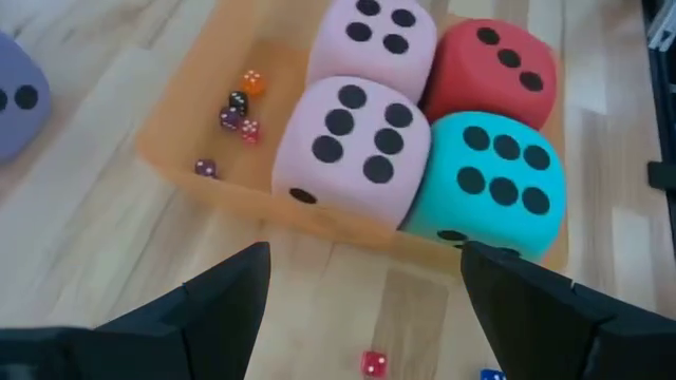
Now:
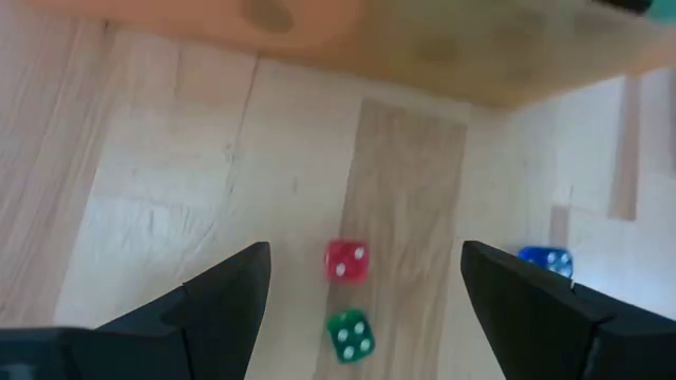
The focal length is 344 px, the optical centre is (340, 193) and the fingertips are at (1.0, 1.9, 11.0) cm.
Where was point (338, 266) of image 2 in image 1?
[369, 367]
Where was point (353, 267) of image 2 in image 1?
[378, 368]
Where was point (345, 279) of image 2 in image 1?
[373, 375]
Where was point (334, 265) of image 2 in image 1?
[367, 366]
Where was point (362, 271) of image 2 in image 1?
[383, 372]
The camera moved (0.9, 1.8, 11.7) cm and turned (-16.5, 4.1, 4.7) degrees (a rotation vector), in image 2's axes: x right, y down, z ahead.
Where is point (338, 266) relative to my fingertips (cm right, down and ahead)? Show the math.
Same point in image 1: (369, 367)
Lens distortion: small
Corrected for the turn = (369, 367) rotated by (16.5, -4.1, -4.7) degrees = (352, 254)
Parallax in x = 352 - 338 = 14 px
Pixels from centre = 352 - 340 = 12 px
Depth = (focal length * move right - pixels from centre * move ahead) / parallax = (344 * 0.9 - 12 * 11.7) / 14 = (309.6 - 140.4) / 14 = 169.2 / 14 = 12.1 cm
Right of the camera = (x - centre x) * depth / focal length = (338 - 340) * 12.1 / 344 = -0.1 cm
Down from the camera = (y - centre y) * depth / focal length = (266 - 193) * 12.1 / 344 = 2.6 cm
From the fingertips = (right, down, depth) - fingertips = (-0.1, 2.6, 12.1) - (1.0, 1.9, 11.0) = (-1.1, 0.7, 1.1) cm
Between the fingers? maybe
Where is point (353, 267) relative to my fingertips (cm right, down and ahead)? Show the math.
Same point in image 1: (378, 368)
Lens distortion: small, but the parallax is too slight for a reliable depth
Depth ≈ 11.5 cm
Right of the camera = (x - centre x) * depth / focal length = (353 - 340) * 11.5 / 344 = 0.4 cm
Down from the camera = (y - centre y) * depth / focal length = (267 - 193) * 11.5 / 344 = 2.5 cm
From the fingertips = (right, down, depth) - fingertips = (0.4, 2.5, 11.5) - (1.0, 1.9, 11.0) = (-0.6, 0.6, 0.5) cm
Between the fingers? yes
